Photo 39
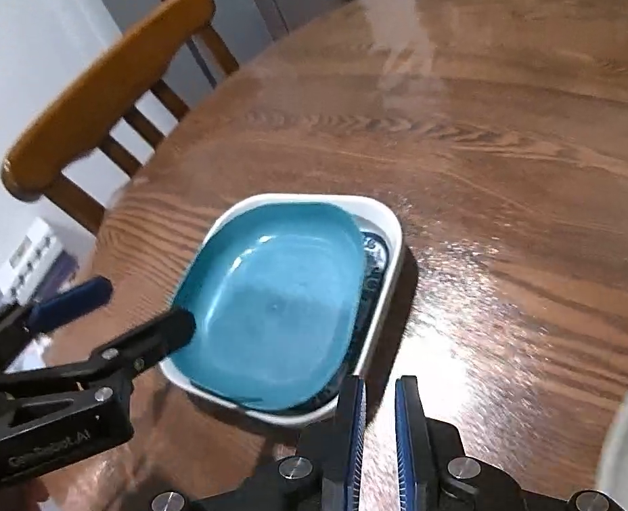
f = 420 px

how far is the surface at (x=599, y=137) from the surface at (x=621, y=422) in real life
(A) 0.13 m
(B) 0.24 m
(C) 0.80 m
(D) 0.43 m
(B)
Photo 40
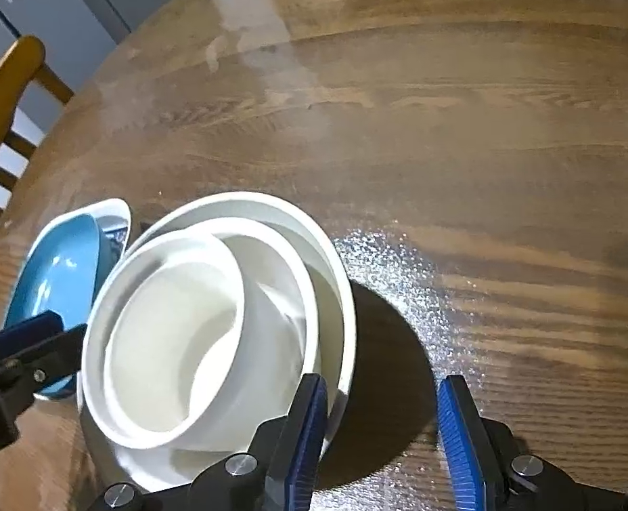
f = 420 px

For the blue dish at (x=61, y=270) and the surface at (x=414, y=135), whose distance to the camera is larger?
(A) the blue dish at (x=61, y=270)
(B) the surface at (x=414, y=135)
(A)
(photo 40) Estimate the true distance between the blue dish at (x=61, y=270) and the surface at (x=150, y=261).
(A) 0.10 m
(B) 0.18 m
(B)
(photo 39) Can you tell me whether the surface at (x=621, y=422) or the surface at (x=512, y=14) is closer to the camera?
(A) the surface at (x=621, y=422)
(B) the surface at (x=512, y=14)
(A)
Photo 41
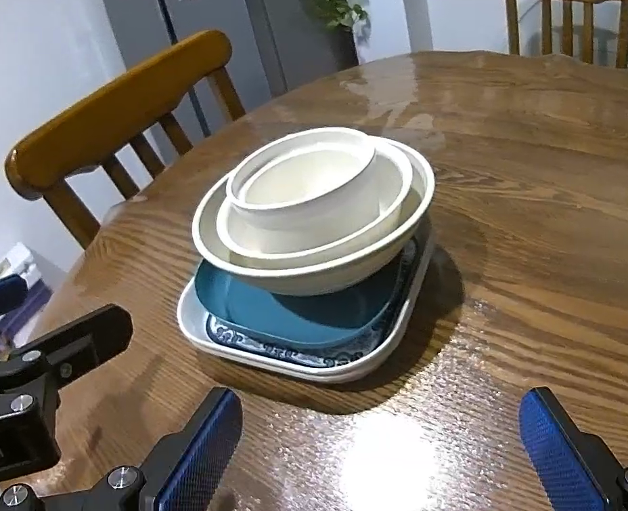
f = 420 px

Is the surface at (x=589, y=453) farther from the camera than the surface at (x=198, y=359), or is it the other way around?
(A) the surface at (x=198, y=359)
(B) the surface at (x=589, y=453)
(A)
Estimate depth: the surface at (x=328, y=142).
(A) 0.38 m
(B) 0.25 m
(B)
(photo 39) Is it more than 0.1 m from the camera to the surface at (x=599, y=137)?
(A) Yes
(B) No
(A)
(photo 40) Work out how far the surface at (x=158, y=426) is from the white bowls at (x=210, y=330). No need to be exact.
0.05 m.
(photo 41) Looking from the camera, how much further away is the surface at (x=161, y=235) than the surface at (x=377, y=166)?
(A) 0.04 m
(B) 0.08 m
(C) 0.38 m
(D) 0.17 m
(D)
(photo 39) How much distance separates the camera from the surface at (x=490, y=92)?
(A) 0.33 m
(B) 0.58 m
(A)
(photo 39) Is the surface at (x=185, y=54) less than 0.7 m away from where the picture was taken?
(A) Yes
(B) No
(B)
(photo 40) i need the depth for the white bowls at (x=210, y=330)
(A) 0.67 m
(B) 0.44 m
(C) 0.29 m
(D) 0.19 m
(D)
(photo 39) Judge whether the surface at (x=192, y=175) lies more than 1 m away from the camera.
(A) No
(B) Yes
(A)
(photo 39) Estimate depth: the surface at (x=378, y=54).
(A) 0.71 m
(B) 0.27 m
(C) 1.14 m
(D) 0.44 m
(D)
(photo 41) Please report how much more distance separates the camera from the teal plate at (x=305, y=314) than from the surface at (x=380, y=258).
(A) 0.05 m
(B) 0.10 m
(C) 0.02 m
(A)
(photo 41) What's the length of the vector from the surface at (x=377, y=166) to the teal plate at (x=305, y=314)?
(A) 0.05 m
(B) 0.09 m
(B)
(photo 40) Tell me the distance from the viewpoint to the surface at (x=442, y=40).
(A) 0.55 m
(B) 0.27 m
(B)
